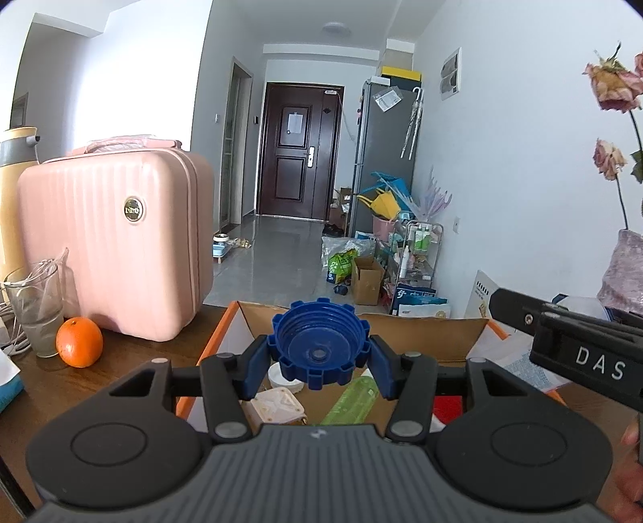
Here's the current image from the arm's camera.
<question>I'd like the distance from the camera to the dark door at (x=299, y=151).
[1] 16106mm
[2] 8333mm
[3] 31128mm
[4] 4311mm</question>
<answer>4</answer>
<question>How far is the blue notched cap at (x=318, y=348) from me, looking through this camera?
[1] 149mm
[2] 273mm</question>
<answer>1</answer>
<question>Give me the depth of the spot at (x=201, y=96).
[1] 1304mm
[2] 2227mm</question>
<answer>2</answer>
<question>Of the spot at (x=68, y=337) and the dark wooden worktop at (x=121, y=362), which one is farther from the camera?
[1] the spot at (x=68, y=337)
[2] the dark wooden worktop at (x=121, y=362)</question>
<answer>2</answer>
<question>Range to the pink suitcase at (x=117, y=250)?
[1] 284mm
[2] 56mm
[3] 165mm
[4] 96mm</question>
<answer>1</answer>
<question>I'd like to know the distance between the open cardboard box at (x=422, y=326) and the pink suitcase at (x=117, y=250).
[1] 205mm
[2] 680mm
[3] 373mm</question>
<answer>3</answer>
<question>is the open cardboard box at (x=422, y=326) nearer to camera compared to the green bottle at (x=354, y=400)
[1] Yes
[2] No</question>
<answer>2</answer>
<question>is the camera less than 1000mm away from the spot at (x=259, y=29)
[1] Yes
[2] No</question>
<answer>2</answer>
